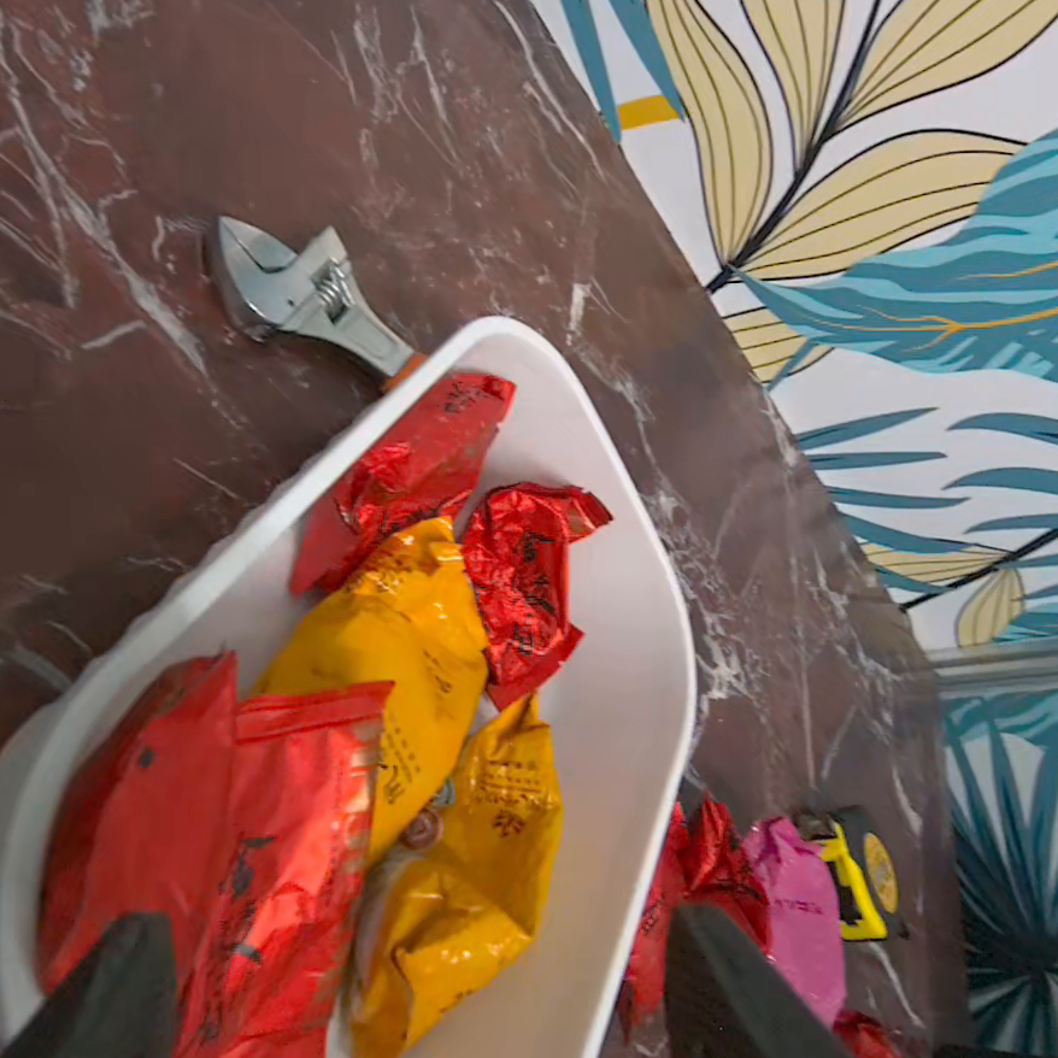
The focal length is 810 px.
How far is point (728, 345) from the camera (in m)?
0.612
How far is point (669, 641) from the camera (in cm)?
31.3
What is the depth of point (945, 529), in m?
0.759
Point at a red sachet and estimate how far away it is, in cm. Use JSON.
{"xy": [415, 477], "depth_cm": 23.7}
